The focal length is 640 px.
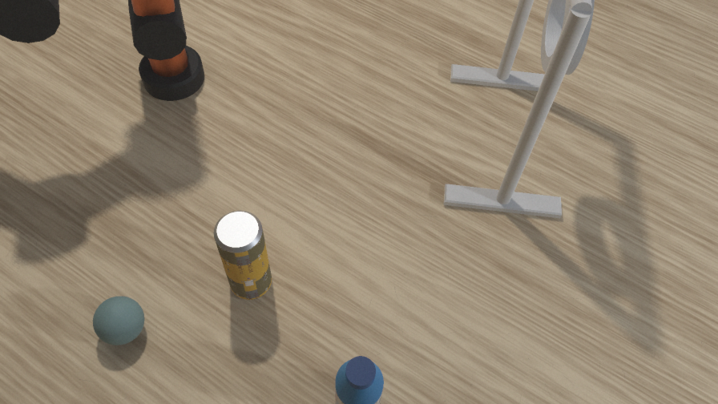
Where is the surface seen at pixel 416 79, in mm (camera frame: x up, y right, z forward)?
(192, 90, 1004)

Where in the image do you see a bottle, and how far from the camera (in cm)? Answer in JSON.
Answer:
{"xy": [359, 382], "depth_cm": 62.7}

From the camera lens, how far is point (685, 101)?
998 mm

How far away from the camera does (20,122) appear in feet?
3.06

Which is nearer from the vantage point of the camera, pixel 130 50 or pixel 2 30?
pixel 2 30

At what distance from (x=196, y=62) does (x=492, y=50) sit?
1.546 feet

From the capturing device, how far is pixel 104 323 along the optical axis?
719 millimetres

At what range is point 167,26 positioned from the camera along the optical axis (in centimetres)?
85.5

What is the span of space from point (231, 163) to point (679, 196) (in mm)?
637

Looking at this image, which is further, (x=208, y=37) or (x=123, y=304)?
(x=208, y=37)

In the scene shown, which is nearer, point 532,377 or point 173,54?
point 532,377

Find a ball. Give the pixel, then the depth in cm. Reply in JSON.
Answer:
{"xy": [118, 320], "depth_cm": 72.1}

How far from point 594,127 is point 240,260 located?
1.901 feet

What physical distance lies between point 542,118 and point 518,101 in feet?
0.92

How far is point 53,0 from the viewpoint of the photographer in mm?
678

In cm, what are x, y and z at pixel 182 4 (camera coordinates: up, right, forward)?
(33.4, -29.9, 107.9)

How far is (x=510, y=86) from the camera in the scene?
995mm

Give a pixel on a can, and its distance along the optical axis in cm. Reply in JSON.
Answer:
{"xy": [244, 254], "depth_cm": 69.2}

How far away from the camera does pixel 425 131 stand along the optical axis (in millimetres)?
949

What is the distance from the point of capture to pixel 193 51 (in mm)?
973
